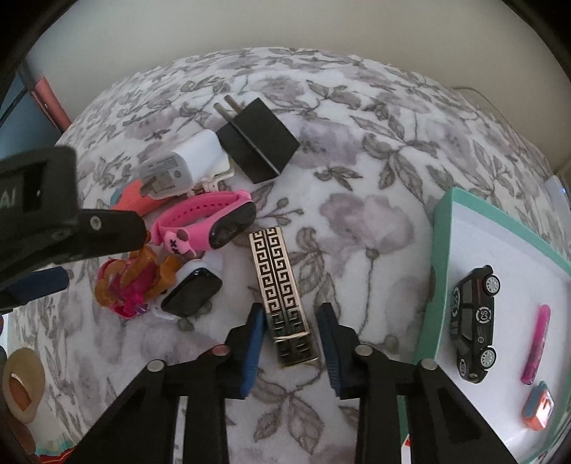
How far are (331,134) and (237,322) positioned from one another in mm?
160

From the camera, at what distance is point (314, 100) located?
199 mm

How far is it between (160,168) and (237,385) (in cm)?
11.7

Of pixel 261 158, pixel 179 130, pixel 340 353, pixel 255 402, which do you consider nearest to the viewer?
pixel 340 353

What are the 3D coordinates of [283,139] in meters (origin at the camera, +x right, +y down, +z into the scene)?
(-0.004, -0.081, 0.144)

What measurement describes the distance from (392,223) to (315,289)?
0.073 metres

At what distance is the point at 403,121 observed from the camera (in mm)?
182

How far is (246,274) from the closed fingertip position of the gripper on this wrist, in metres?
0.037

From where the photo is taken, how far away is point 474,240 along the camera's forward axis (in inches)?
5.19

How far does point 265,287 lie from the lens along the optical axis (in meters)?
0.120

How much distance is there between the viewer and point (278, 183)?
6.34 inches

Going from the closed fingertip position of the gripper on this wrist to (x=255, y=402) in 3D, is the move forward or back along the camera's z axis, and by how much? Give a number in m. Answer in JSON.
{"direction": "back", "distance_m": 0.020}

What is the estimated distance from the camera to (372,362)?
0.229 feet

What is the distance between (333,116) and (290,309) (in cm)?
18.8

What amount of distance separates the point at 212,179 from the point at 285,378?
14.2 cm

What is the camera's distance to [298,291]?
0.434 ft

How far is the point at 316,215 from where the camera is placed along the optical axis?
0.490 ft

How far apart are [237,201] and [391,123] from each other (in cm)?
17.9

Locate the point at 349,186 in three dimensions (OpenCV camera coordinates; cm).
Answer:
(4.6, -4.9, 15.7)

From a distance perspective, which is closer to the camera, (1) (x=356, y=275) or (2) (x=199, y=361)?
(2) (x=199, y=361)

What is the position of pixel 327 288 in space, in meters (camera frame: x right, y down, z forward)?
(0.023, 0.023, 0.132)

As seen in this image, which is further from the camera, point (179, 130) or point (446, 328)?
point (179, 130)

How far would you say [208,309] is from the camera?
5.15 inches

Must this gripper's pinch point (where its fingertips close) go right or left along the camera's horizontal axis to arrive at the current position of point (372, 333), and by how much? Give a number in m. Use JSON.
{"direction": "right", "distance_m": 0.049}

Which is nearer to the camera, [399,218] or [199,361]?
[199,361]

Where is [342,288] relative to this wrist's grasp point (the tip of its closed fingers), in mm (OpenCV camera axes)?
(31, -14, 2)

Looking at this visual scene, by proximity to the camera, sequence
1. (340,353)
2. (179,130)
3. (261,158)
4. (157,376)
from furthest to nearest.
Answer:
(179,130), (261,158), (340,353), (157,376)
